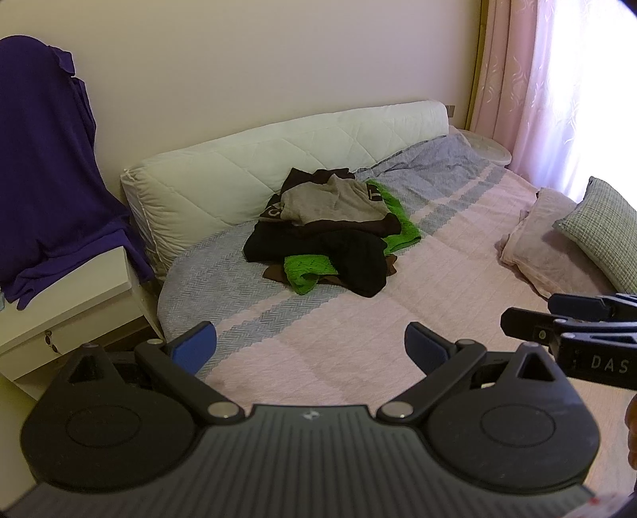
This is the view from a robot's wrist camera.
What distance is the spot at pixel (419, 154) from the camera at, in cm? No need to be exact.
122 centimetres
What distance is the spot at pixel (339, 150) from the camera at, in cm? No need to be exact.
103 centimetres
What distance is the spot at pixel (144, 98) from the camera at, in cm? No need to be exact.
70 centimetres
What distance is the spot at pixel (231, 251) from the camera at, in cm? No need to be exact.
81 centimetres
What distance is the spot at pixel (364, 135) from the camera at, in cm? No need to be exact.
108 centimetres
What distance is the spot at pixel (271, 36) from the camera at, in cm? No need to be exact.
82 centimetres
